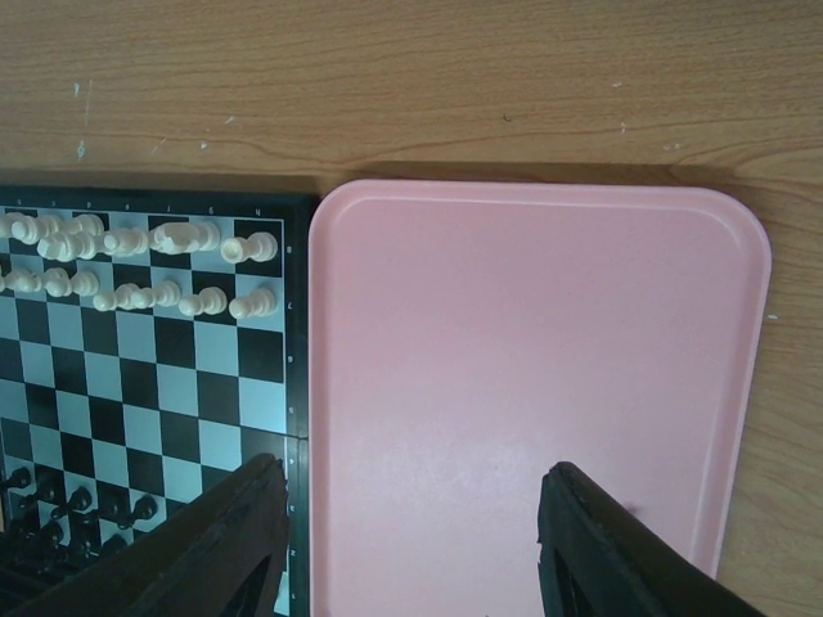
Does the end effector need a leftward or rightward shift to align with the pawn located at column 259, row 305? Should be left.
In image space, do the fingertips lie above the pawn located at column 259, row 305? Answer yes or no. No.
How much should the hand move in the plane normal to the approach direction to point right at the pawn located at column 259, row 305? Aligning the claw with the pawn located at column 259, row 305 in the tool frame takes 0.090 metres left and 0.049 metres down.
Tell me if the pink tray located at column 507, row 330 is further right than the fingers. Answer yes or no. yes
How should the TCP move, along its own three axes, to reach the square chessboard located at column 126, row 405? The gripper should go 0.199 metres left, 0.136 metres down and 0.203 metres forward.
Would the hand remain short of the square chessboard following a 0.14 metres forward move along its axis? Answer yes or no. yes
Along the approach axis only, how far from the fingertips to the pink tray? Estimated 0.162 metres.
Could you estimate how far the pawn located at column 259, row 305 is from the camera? Somewhere near 0.281 metres.
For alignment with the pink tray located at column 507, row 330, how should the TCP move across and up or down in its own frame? The alignment correction needed for the pink tray located at column 507, row 330 in the end effector's frame is 0.046 metres right and 0.054 metres down.
